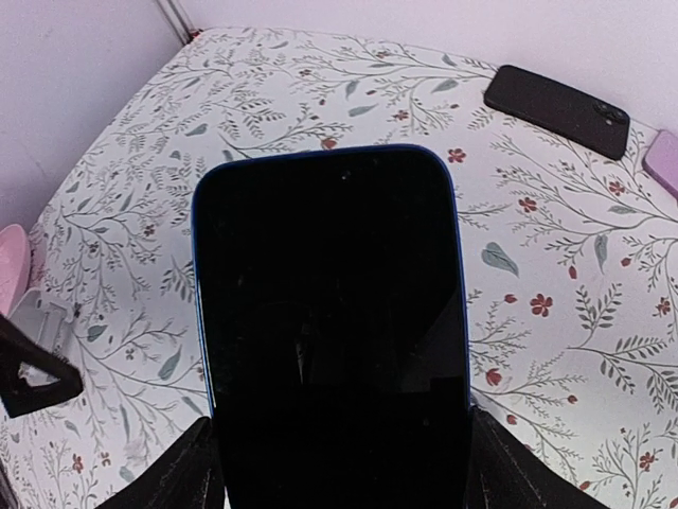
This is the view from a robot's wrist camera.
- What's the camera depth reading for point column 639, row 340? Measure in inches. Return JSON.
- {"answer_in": 7.4}
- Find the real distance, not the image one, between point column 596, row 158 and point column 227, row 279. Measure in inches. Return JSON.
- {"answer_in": 12.5}
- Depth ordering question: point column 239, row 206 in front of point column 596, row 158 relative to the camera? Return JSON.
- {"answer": true}
